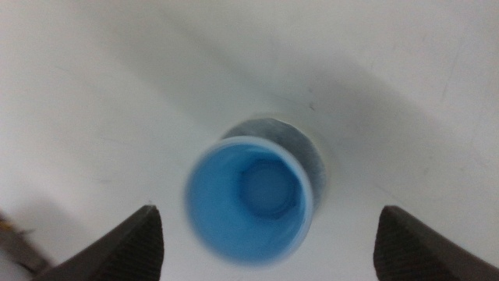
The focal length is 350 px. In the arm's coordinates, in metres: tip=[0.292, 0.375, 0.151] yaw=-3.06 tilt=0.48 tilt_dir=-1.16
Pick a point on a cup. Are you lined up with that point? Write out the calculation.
Cup: at (251, 197)
Spot straight below the gripper: (289, 207)
Gap right in the picture ≈ -0.027 m
Gap up in the picture ≈ 0.006 m
Picture right, in the arm's axes = (cos(yaw), sin(yaw)) = (cos(-3.06), sin(-3.06)) = (-0.997, -0.082)
Picture up, in the arm's axes = (-sin(yaw), cos(yaw)) = (0.082, -0.997)
Move = gap right · picture right + gap up · picture up = -0.027 · (-0.997, -0.082) + 0.006 · (0.082, -0.997) = (0.027, -0.004) m
Goal = tip + move = (0.292, 0.375) + (0.027, -0.004) = (0.319, 0.371) m
Length of the move = √(0.027² + (-0.004)²) = 0.027 m
Lined up (within 0.02 m)? 0.027 ≥ 0.02, so no
